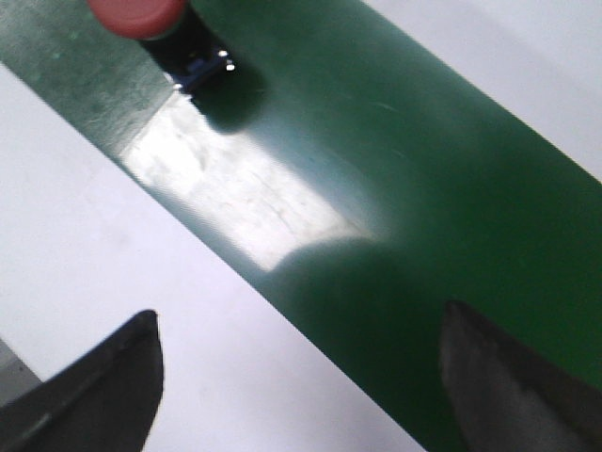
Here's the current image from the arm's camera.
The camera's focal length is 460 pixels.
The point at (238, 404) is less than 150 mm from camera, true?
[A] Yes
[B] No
B
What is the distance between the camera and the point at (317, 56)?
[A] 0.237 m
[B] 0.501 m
A
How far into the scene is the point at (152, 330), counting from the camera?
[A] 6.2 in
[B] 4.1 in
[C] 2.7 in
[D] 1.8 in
B
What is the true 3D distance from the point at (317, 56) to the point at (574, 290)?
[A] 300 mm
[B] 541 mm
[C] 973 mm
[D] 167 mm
D
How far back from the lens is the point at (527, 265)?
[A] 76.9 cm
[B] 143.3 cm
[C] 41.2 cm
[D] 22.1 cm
D
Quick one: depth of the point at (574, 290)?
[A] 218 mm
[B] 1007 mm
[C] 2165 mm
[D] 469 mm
A
